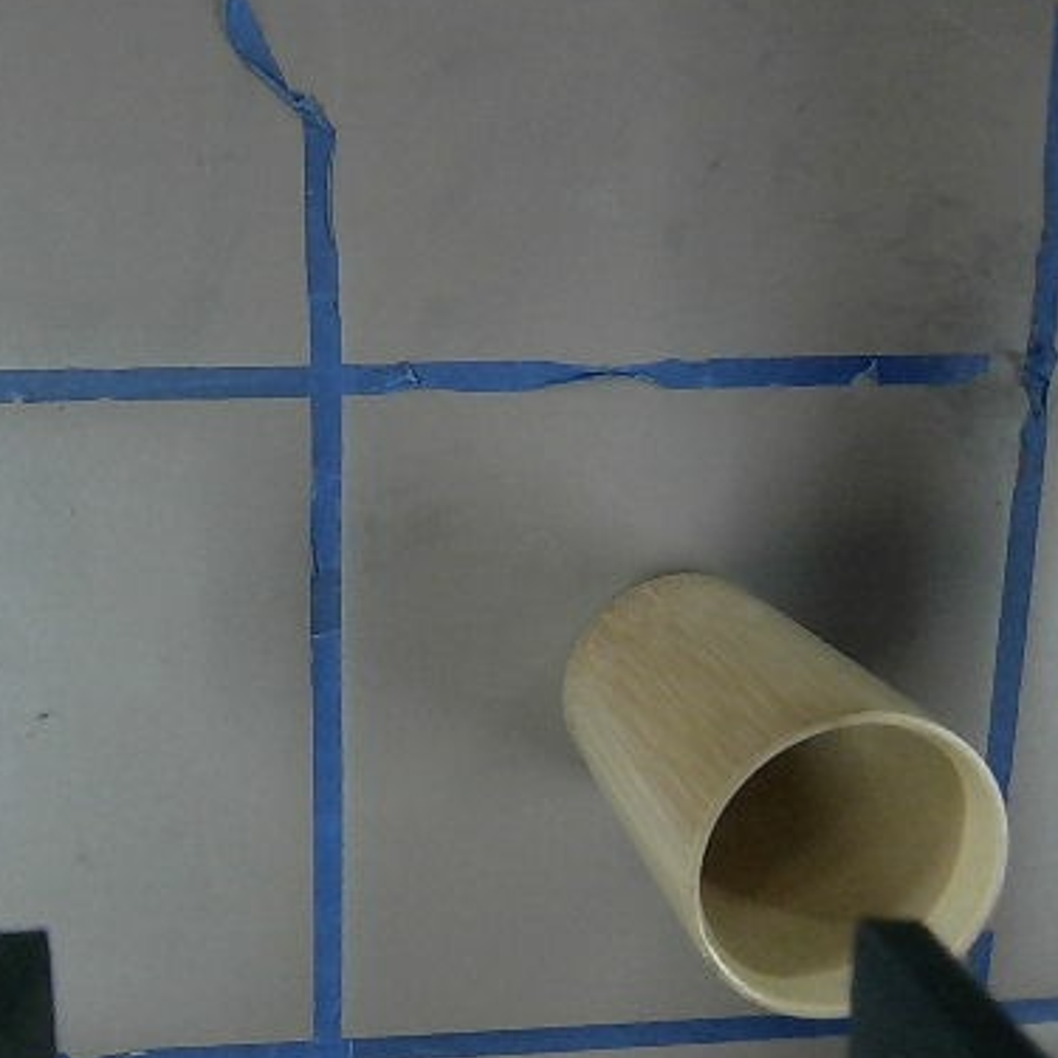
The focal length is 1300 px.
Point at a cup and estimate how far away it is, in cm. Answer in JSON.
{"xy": [788, 794], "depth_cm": 42.1}
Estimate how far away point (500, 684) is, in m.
0.44
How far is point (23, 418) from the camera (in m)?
0.41
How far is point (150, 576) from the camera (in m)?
0.42
